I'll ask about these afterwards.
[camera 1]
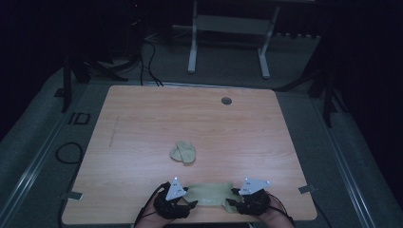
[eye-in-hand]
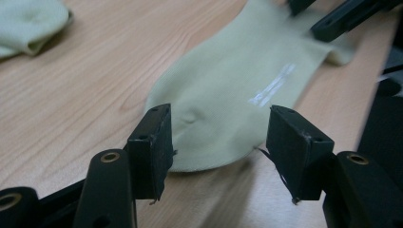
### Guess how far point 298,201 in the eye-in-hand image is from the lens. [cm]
10.4 cm

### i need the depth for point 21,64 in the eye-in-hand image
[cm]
13.0 cm

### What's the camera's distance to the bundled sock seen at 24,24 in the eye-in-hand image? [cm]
13.0 cm

